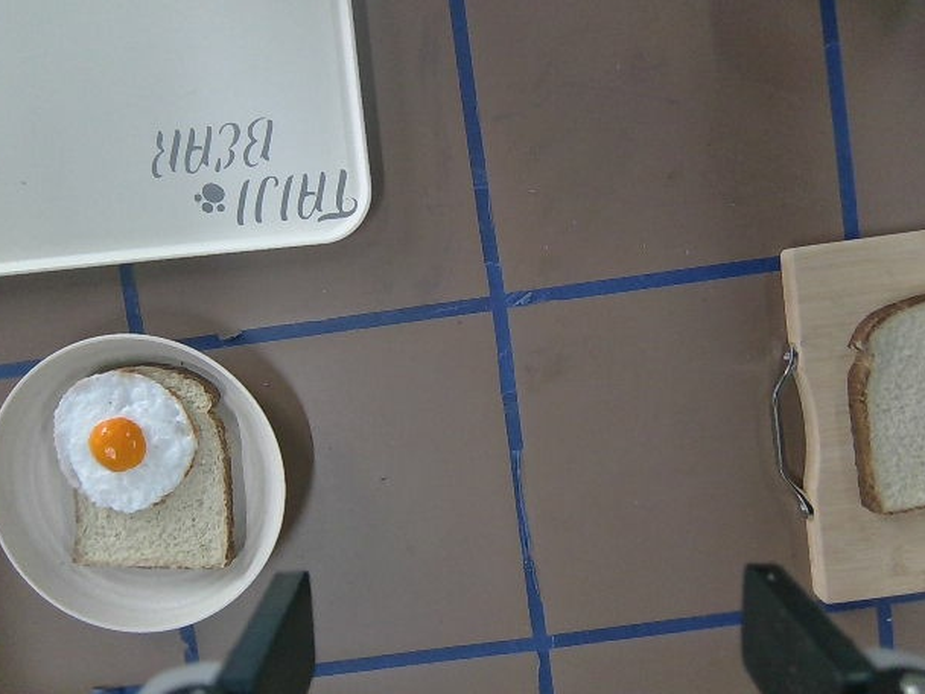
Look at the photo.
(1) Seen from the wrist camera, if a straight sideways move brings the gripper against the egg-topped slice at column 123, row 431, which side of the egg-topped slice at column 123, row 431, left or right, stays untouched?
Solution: left
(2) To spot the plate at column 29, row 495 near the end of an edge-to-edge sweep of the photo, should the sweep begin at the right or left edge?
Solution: right
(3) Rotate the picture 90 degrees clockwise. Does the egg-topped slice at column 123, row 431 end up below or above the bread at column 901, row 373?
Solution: above
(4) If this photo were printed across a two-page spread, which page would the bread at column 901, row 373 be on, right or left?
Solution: right
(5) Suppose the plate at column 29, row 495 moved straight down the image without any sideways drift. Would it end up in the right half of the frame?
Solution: no
